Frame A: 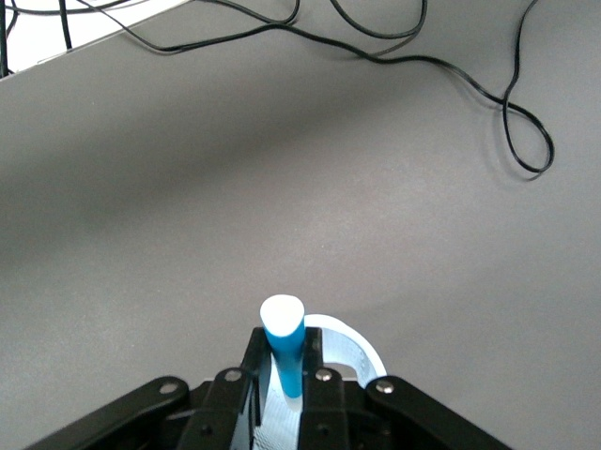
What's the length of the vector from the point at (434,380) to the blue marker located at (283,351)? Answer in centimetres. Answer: 20.8 centimetres
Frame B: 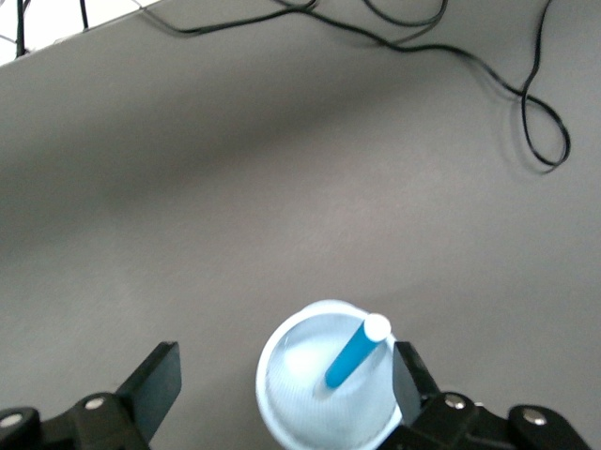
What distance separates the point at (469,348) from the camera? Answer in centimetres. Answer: 30.8 centimetres
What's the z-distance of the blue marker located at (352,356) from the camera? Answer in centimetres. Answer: 22.1 centimetres
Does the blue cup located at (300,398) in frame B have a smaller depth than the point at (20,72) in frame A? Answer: Yes
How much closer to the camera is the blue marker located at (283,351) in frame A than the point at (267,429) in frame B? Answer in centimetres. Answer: 16.5 centimetres
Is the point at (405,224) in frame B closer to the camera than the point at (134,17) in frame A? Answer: Yes
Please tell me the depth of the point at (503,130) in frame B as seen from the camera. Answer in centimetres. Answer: 33.8 centimetres
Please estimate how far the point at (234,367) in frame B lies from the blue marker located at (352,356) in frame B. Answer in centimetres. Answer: 13.6 centimetres
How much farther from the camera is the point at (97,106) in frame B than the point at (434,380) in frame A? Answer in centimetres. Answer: 6.4 centimetres
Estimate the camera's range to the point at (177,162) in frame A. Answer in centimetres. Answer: 34.4 centimetres
